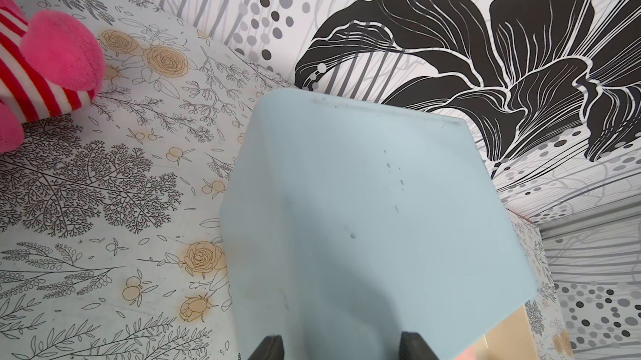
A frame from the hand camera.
(1) Relative to my fingertips, how far to the side is the plush toy at (40, 59), in m?
Solution: Left by 0.187 m.
(2) Would a 0.25 m advance of the TCP along its approach vector fall short of the plush toy at (40, 59)?
Solution: No.
